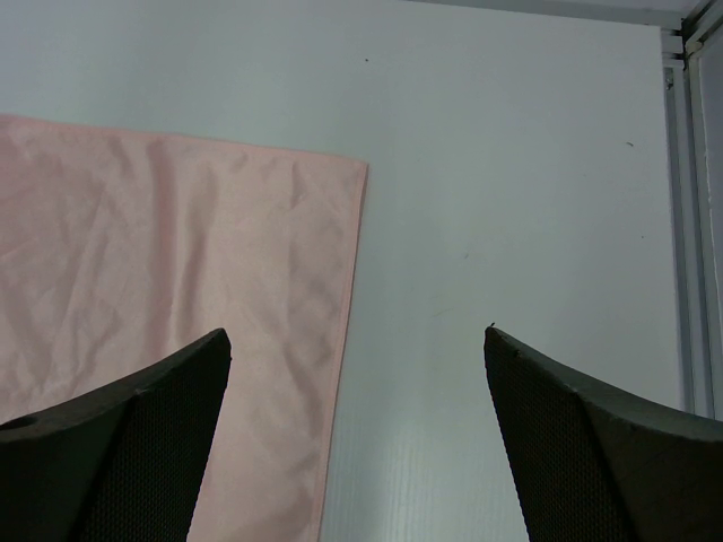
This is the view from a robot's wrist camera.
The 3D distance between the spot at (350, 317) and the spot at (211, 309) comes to 11.4cm.
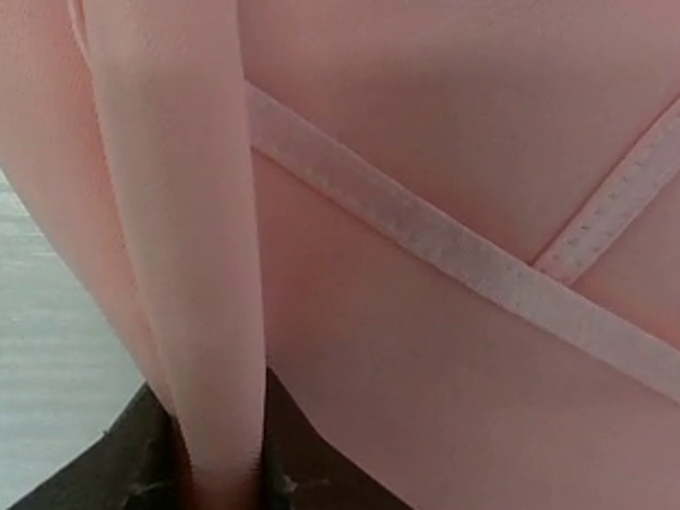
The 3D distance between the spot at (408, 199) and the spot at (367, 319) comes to 2.1cm.
